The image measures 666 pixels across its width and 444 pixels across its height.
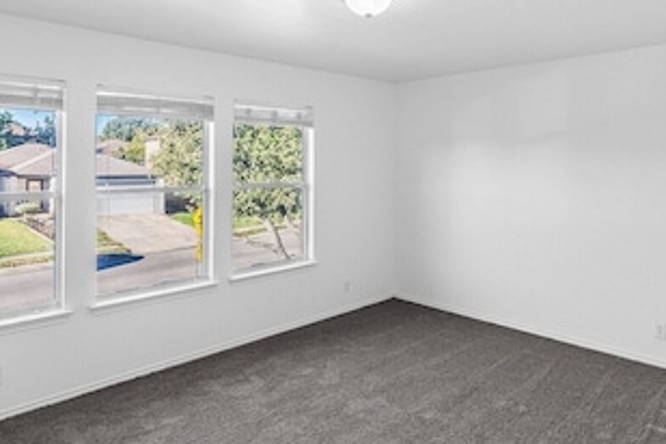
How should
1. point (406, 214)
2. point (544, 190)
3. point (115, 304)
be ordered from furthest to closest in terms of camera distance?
1. point (406, 214)
2. point (544, 190)
3. point (115, 304)

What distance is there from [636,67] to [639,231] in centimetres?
128

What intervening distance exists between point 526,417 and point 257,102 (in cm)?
314

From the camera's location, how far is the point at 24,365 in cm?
367

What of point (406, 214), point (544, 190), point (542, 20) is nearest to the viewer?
point (542, 20)

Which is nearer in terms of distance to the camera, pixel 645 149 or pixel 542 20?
pixel 542 20

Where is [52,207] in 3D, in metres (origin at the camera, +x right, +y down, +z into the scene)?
(-1.86, -0.12, 3.78)

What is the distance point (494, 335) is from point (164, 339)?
2806 millimetres

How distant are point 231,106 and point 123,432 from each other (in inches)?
98.3

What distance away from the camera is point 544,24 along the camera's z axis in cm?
352

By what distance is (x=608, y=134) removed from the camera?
14.7ft

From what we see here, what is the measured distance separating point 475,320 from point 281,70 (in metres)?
3.01

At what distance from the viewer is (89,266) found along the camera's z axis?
391 centimetres

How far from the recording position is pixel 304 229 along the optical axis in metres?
5.47

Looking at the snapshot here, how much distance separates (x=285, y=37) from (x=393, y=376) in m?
2.56

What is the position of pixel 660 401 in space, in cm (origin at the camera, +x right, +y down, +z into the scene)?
(213, 114, 377)

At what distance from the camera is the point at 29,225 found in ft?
12.1

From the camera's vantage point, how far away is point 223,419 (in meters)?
3.57

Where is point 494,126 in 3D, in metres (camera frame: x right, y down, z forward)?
(1.54, -0.94, 5.23)

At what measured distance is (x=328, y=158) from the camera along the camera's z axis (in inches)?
216

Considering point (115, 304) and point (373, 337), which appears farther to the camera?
point (373, 337)

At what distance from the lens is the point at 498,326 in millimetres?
5364

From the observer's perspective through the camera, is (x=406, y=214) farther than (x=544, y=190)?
Yes
